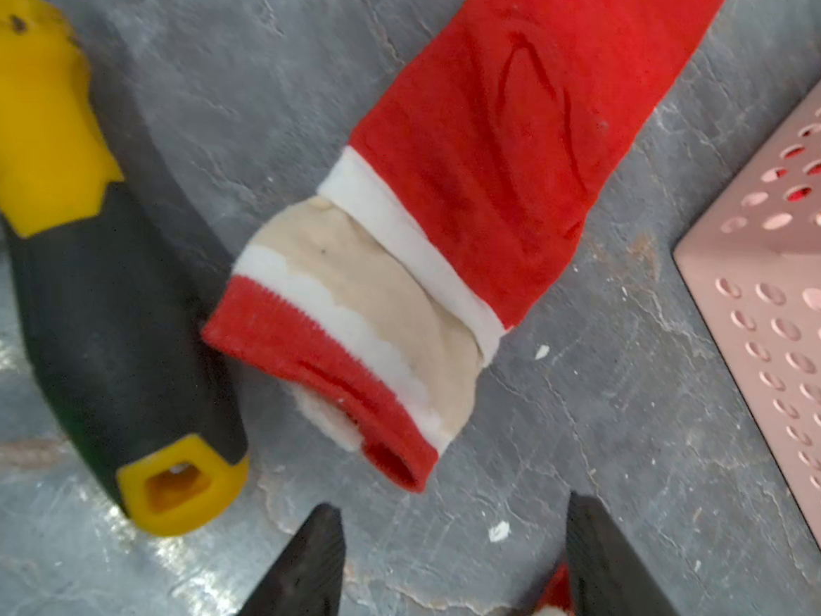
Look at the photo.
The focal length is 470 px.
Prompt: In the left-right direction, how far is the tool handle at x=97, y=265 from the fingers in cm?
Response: left: 7.0

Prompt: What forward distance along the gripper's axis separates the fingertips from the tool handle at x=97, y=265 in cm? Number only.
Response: 2.1

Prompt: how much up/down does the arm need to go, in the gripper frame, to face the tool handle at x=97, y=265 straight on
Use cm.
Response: up: 4.6

